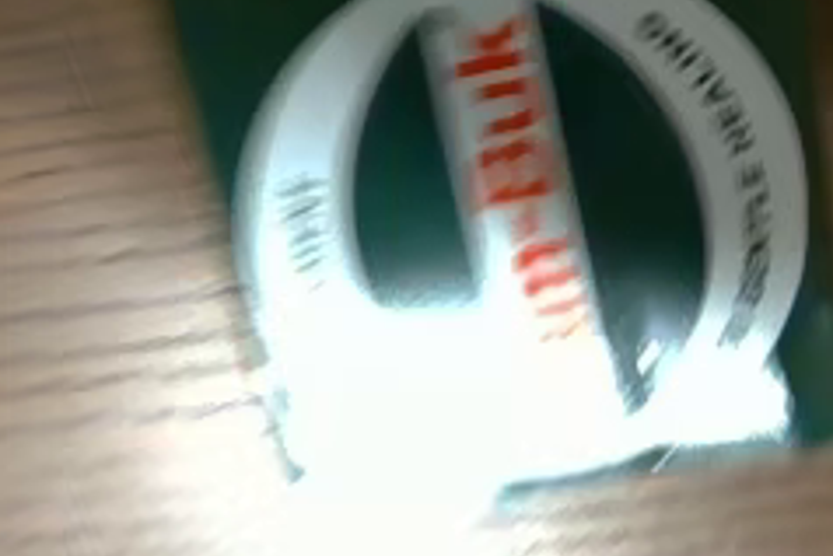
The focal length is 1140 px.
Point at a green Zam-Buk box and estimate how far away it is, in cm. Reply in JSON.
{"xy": [505, 82], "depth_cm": 11.2}
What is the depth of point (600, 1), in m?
0.110
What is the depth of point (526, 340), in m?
0.118
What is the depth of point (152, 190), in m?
0.139
